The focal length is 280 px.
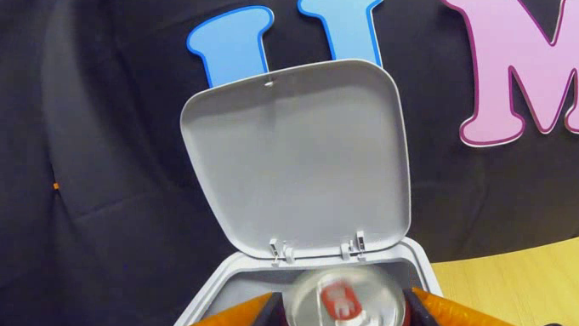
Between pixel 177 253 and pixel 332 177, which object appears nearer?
pixel 332 177

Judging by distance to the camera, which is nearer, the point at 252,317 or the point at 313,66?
the point at 252,317

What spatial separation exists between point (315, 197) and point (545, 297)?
53.0 cm

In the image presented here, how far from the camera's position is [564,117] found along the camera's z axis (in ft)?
0.93

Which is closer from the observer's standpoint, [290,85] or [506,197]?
[290,85]

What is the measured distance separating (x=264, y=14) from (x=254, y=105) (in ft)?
0.92

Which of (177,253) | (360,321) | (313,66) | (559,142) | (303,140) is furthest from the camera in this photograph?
(177,253)

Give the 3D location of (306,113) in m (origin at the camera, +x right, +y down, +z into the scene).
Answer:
(0.013, -0.047, 0.223)

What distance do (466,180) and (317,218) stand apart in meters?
0.31

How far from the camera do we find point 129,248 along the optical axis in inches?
23.42

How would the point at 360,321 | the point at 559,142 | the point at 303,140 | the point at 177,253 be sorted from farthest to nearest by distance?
the point at 177,253 → the point at 559,142 → the point at 303,140 → the point at 360,321

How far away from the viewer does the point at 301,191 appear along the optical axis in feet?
0.84

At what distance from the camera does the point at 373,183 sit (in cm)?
23.8

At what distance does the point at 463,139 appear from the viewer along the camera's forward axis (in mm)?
377

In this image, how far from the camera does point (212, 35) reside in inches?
16.67

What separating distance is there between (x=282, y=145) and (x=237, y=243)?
5.72 inches

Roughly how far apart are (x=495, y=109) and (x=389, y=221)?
29.5cm

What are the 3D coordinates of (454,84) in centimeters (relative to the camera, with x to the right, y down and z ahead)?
(25.5, -14.4, 35.5)

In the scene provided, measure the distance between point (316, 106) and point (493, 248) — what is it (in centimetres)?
54.4

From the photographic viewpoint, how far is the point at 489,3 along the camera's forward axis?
0.28 meters

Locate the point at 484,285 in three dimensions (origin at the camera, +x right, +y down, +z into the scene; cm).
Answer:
(39.1, 29.8, 40.5)

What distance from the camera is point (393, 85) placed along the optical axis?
7.80 inches

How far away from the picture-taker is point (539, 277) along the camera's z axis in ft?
1.11
